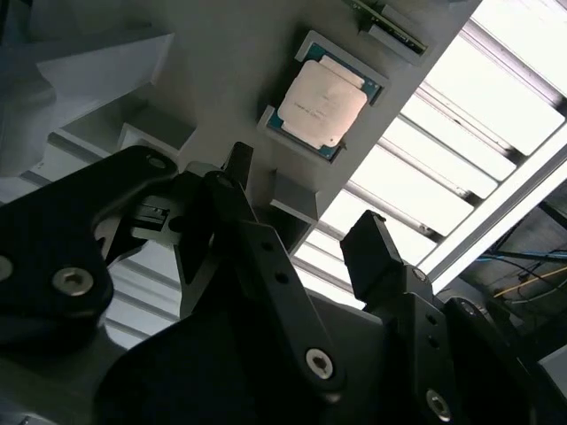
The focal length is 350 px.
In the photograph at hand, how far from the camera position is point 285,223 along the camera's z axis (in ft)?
0.838

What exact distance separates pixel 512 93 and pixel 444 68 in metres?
0.049

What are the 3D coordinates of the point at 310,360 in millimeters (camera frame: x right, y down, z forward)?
(5, 27, 62)

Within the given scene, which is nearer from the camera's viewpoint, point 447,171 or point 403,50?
point 403,50

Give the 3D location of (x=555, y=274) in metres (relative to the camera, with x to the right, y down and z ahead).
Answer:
(1.034, 0.244, 1.314)

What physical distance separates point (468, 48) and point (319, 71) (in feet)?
0.306

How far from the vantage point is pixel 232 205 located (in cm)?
10.2

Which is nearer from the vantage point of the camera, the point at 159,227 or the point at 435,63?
the point at 159,227

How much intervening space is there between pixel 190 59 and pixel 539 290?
1625 mm

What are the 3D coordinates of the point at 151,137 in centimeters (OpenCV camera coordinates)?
(-7.2, -4.0, 19.4)

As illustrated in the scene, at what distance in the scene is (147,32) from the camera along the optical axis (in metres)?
0.186

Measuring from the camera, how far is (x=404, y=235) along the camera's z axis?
0.276 meters

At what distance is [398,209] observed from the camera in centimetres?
26.5

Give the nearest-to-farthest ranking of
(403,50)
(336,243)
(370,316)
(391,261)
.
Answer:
(370,316) → (391,261) → (403,50) → (336,243)

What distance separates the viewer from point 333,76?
0.650ft

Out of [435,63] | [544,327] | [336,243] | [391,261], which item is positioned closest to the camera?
[391,261]

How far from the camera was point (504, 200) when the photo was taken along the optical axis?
10.15 inches

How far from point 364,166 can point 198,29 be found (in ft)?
0.452

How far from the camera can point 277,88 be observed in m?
0.216

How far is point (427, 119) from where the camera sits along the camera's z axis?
231mm

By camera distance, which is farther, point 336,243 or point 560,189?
point 560,189

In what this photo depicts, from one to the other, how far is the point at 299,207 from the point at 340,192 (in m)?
0.051

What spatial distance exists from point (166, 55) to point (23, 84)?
0.133 meters
